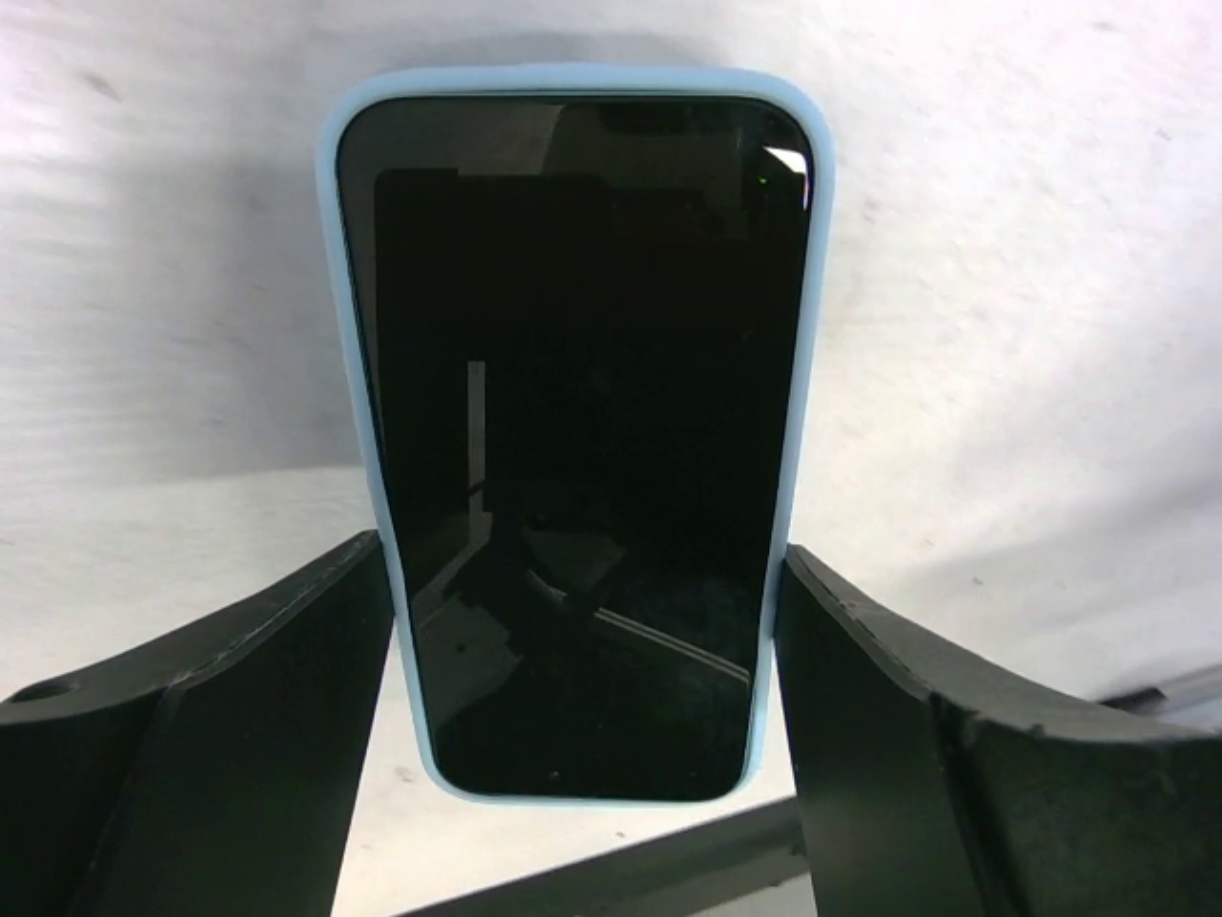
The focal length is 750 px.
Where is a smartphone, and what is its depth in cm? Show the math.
Location: (583, 440)
Edges: (359, 434), (800, 434)
Span in the image = 800 - 359 = 441 px
True span: about 7.4 cm
Depth = focal length * true span / span in the image = 750 * 7.4 / 441 = 12.6 cm
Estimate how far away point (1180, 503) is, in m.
0.329
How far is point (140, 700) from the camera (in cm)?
6.9
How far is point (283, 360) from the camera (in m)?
0.141
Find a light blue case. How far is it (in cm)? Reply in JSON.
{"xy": [575, 81], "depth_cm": 10.1}
